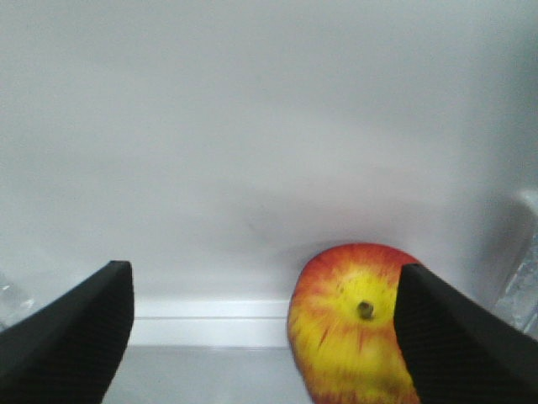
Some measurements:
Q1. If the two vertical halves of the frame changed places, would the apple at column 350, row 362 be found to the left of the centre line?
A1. Yes

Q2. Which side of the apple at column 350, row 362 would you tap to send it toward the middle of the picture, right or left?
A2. Right

